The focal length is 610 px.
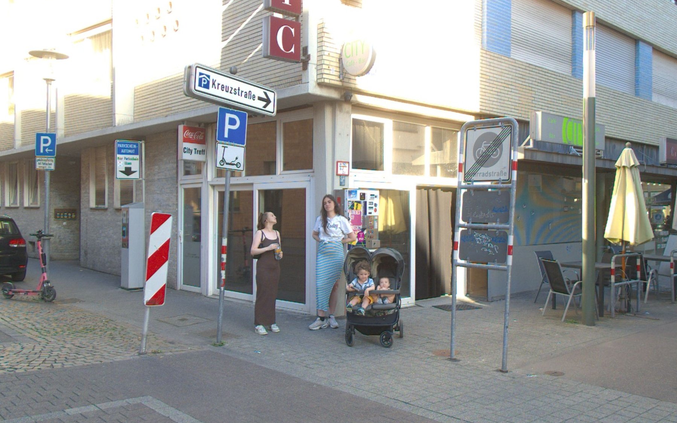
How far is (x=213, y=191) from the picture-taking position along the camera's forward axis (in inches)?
445

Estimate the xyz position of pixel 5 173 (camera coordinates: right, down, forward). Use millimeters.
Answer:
(-11578, -1271, 21297)

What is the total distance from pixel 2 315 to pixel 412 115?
23.4 feet

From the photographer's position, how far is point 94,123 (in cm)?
1488

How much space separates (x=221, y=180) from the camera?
1110cm

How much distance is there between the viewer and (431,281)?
422 inches

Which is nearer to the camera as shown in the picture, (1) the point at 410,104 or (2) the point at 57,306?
(1) the point at 410,104

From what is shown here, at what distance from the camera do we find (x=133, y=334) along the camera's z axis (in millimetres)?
8344

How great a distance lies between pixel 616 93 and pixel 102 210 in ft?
42.2

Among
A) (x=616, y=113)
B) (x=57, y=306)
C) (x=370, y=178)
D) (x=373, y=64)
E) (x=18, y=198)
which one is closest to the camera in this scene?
(x=373, y=64)

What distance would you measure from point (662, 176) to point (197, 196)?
12.5 metres

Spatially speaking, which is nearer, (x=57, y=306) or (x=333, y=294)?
(x=333, y=294)

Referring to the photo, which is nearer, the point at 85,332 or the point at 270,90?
the point at 85,332

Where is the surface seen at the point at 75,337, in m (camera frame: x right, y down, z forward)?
(-3.41, 1.55, 7.95)

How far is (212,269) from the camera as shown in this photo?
11.3 metres

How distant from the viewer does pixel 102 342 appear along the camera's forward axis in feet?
25.1

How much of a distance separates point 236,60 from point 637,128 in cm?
1041

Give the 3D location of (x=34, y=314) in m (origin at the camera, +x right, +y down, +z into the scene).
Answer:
(-4.82, 1.55, 9.71)

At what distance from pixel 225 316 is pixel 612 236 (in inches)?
250

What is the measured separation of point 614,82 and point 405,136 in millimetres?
13952

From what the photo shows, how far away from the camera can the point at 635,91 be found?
15.6 metres

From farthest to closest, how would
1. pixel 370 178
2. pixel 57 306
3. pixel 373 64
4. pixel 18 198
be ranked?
pixel 18 198 > pixel 57 306 > pixel 370 178 > pixel 373 64

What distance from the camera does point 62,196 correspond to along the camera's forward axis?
736 inches
